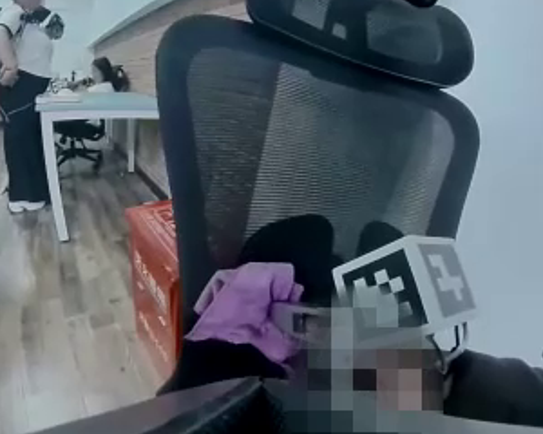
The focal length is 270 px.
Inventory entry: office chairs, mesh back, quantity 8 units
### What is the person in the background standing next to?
The person is standing next to a white table.

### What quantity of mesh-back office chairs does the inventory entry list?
The entry lists 8 units.

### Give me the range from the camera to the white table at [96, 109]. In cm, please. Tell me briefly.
Roughly 121.0 centimetres.

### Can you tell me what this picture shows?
It shows a black mesh-backed office chair with a purple cloth and a black-and-white patterned cube in front of it, in a room with a wooden-look floor, a red box, a white table and a person standing in the background.

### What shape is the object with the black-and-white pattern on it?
It is shaped like a cube.

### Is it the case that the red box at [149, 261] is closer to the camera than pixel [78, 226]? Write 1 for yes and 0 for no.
1

